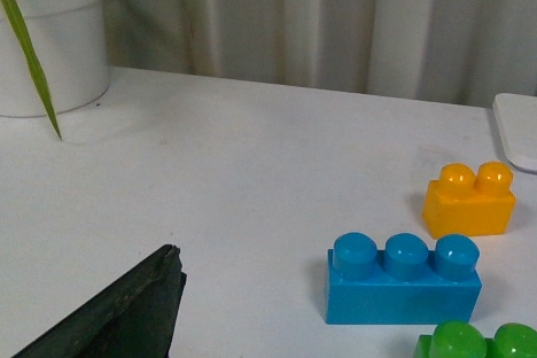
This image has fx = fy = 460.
The actual length of the blue brick @ [405, 282] is close to 9.5 cm.
